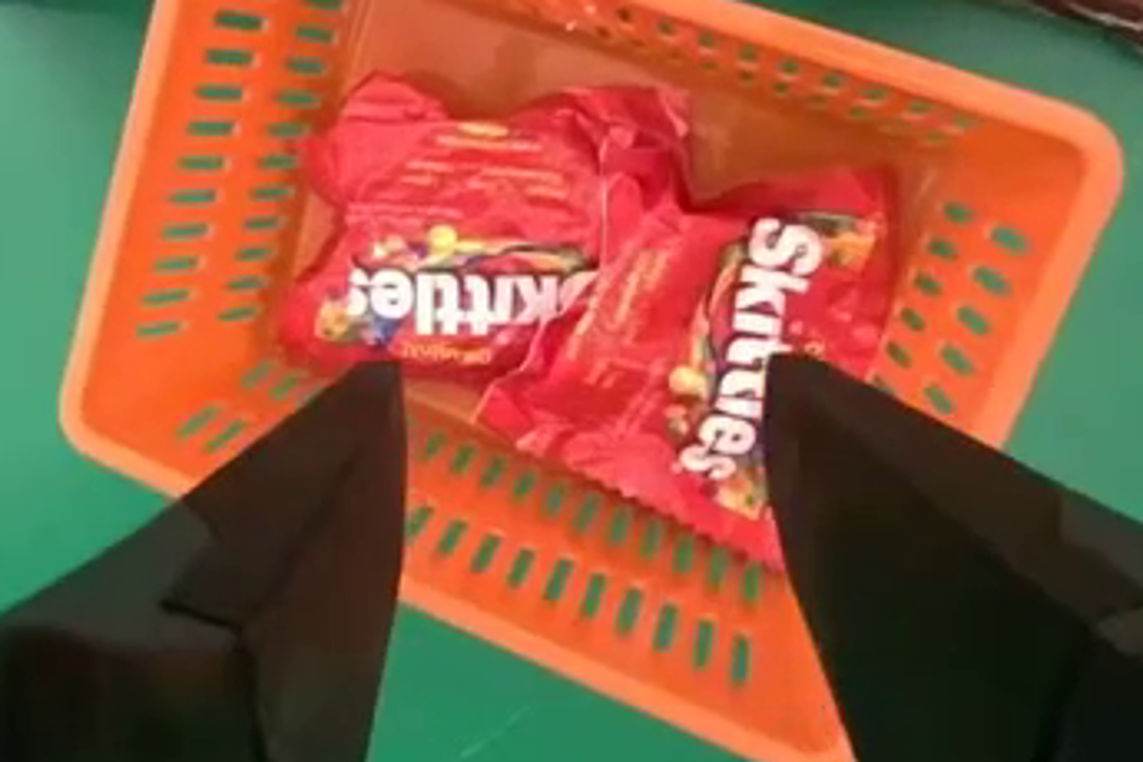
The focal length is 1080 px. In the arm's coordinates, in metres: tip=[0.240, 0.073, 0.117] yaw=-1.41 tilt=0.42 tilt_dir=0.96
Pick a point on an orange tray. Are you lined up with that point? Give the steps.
Orange tray: at (217, 276)
Where the gripper would land: (691, 306)
Gap right in the image ≈ -0.097 m
Gap up in the image ≈ 0.004 m
Image right, in the arm's axes = (cos(yaw), sin(yaw)) = (cos(-1.41), sin(-1.41)) = (0.160, -0.987)
Image up, in the arm's axes = (-sin(yaw), cos(yaw)) = (0.987, 0.160)
Move = gap right × image right + gap up × image up = -0.097 × (0.160, -0.987) + 0.004 × (0.987, 0.160) = (-0.012, 0.096) m
New position = tip + move = (0.240, 0.073) + (-0.012, 0.096) = (0.228, 0.169) m
Length of the move = √((-0.012)² + 0.096²) = 0.097 m
Lined up (within 0.02 m)? 0.097 ≥ 0.02, so no
